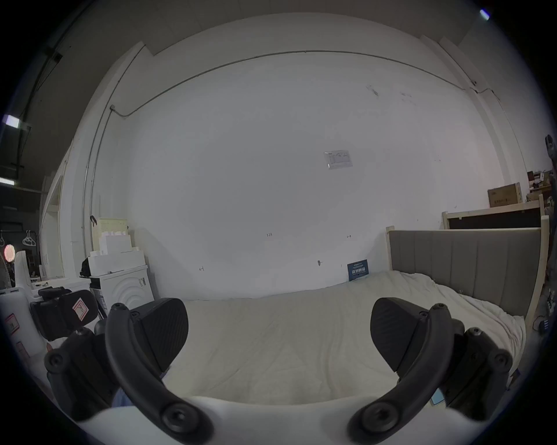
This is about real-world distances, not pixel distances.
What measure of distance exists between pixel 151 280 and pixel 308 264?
5.263 feet

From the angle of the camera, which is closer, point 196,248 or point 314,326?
point 314,326

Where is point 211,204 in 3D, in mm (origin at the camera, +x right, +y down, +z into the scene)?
(-565, -158, 1323)

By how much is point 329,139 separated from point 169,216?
1629mm

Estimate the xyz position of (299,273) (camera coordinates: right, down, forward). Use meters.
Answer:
(0.166, 0.397, 1.228)

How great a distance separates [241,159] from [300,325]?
128.2 cm

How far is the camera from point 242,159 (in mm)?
1319

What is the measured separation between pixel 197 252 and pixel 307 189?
1067 mm

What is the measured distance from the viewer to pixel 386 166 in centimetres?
121.5

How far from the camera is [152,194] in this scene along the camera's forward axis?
4.540 feet

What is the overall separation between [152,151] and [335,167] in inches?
77.12

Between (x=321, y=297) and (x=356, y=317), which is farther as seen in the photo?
(x=321, y=297)

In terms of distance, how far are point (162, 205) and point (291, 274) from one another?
4.543ft

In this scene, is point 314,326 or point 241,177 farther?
point 241,177

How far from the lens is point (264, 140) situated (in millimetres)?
1311

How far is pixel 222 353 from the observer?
51.4 centimetres

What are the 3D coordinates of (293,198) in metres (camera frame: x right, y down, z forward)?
(0.119, -0.192, 1.267)

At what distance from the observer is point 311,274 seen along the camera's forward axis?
122.1 cm

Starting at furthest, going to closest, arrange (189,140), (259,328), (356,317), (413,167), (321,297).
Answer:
(189,140) > (413,167) > (321,297) > (259,328) > (356,317)

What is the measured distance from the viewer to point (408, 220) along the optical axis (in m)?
1.17

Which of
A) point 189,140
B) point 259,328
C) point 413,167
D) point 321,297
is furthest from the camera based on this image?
point 189,140

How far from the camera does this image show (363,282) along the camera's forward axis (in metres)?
1.00

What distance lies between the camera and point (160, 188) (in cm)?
137.8
